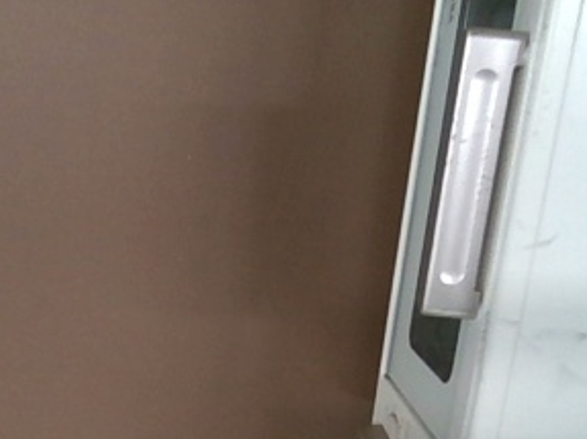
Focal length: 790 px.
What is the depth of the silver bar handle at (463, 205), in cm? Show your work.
True size: about 13.1 cm
Opposite edges: (444, 315), (495, 32)
Size in the image = sqrt((495 - 444)^2 + (315 - 32)^2) = 288 px
Distance = focal length * true size / size in the image = 790 * 13.1 / 288 = 35.9 cm
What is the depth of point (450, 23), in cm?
47.6
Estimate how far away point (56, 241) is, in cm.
56.4
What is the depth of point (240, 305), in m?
0.58
